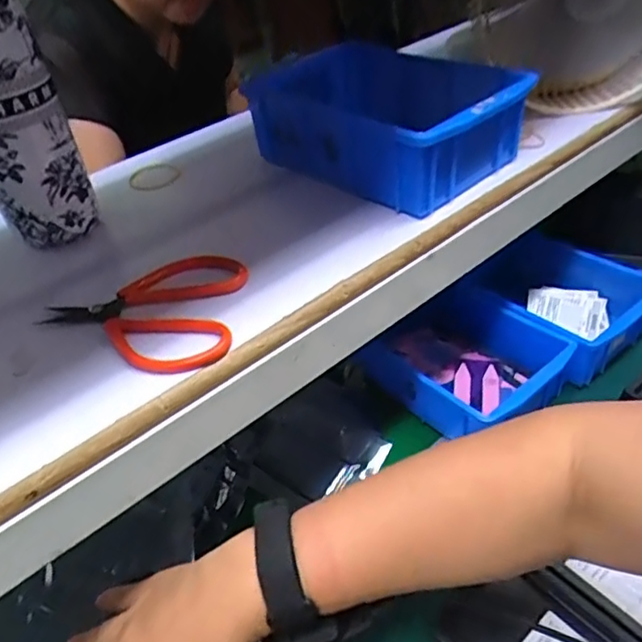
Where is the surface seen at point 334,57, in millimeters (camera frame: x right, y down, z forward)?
(12, -235, 535)

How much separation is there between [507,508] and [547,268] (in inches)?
15.02

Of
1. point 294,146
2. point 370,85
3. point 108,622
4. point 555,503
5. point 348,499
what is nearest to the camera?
point 555,503

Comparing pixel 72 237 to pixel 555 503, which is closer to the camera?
pixel 555 503

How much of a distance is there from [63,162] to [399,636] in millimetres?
400

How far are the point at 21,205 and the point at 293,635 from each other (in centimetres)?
33.1

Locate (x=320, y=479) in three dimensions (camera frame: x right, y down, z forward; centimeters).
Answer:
(0.0, 13.9, 52.8)

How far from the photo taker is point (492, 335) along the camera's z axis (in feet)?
1.955

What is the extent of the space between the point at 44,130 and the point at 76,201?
2.10 inches

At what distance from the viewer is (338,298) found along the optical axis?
371mm

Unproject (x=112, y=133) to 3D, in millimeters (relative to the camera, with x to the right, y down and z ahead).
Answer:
(-265, -239, 763)

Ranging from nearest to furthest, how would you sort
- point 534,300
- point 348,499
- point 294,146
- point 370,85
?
point 348,499
point 294,146
point 370,85
point 534,300

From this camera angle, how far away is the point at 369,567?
33.6 centimetres

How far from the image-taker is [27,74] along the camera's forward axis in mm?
377

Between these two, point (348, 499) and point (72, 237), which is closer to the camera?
point (348, 499)

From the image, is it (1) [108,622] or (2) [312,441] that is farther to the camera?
(2) [312,441]

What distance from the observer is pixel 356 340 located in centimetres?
51.8

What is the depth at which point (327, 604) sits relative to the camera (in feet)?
1.102

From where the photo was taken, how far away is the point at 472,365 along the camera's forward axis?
0.597 m

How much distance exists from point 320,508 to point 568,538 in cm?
13.7

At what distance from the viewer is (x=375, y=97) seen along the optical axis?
1.784ft

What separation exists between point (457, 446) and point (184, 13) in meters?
0.680

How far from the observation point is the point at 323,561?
0.336 meters
